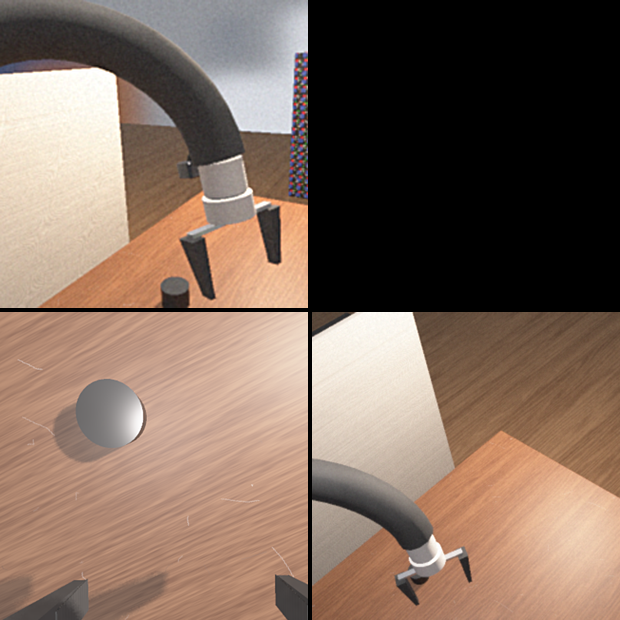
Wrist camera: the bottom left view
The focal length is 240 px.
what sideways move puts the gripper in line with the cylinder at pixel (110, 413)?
4.8 centimeters to the left.

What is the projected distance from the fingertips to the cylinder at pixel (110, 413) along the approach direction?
2.3 centimeters.

